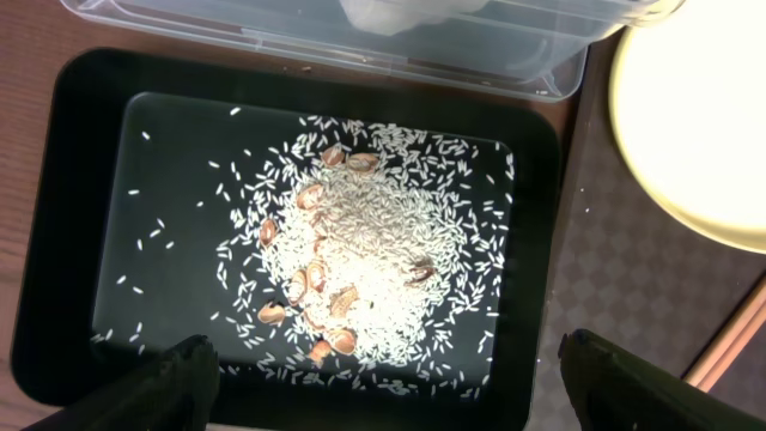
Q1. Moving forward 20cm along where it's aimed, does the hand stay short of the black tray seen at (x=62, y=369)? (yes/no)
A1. No

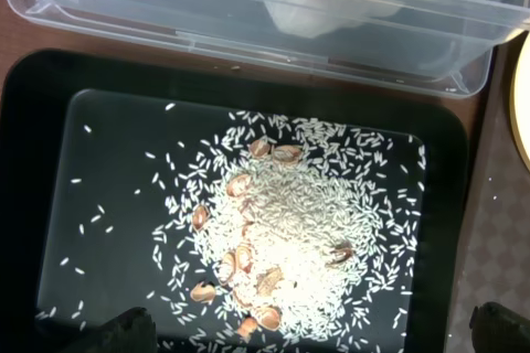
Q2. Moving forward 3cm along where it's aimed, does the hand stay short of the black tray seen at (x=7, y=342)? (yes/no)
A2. Yes

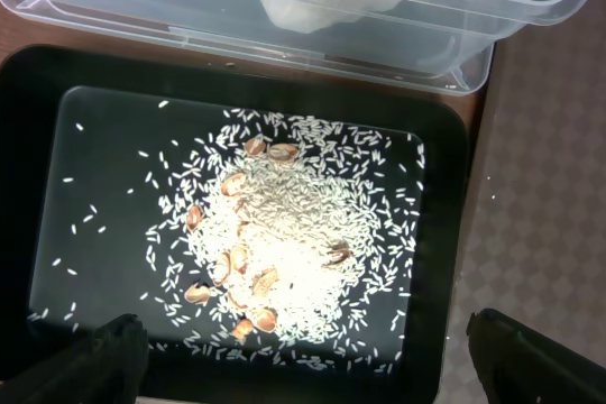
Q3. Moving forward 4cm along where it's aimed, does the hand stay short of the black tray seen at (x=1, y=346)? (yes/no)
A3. Yes

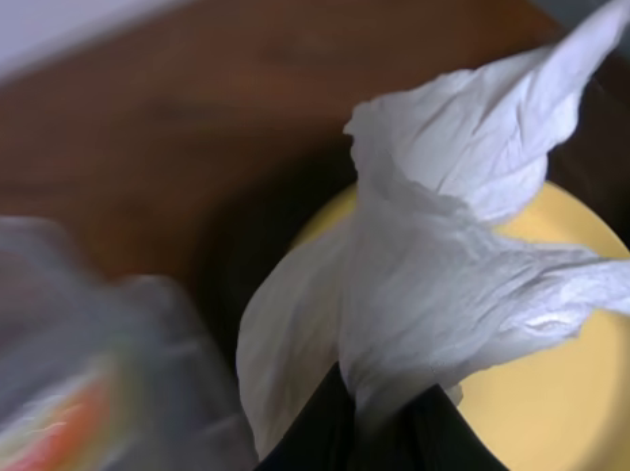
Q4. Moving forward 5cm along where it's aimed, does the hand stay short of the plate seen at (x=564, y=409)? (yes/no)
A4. Yes

